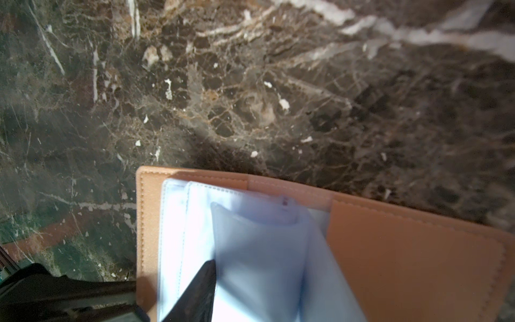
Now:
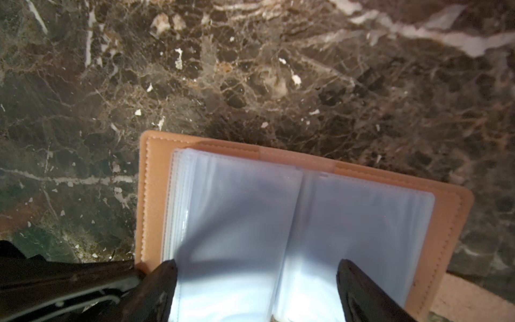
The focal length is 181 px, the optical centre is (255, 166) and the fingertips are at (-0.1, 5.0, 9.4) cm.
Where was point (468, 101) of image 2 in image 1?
[510, 120]
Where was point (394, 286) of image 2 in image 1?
out of view
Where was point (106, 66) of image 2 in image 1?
[110, 101]
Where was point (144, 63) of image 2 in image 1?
[139, 96]
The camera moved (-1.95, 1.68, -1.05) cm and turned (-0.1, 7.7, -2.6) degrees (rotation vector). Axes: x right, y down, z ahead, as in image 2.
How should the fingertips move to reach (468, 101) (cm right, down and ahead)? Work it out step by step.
In image 1: (510, 120)
Lens distortion: small
With the camera's turn undone = (510, 120) rotated by (0.1, -7.7, 2.6) degrees = (450, 136)
Disparity in y = 136 - 101 = 35 px
Pixels from centre = 136 - 166 = -30 px
Depth = (focal length * move down - pixels from centre * move ahead) / disparity = (181 * 1.68 - (-30) * (-1.05)) / 35 = (304.08 - 31.5) / 35 = 272.58 / 35 = 7.8 cm
Right of the camera = (x - centre x) * depth / focal length = (468 - 255) * 7.8 / 181 = 9.2 cm
Down from the camera = (y - centre y) * depth / focal length = (101 - 166) * 7.8 / 181 = -2.8 cm
From the fingertips = (right, down, depth) - fingertips = (9.2, -2.8, 7.8) - (-0.1, 5.0, 9.4) = (9.3, -7.8, -1.6) cm
Is that point where the fingertips would close? no
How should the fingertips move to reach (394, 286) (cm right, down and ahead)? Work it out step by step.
In image 1: out of view, so can't triangulate
Depth by eye: about 8.9 cm
Right of the camera: about 6.9 cm
Down from the camera: about 5.5 cm
From the fingertips = (right, down, depth) - fingertips = (6.9, 5.5, 8.9) - (-0.1, 5.0, 9.4) = (7.0, 0.5, -0.5) cm
Is that point where the fingertips would close? no
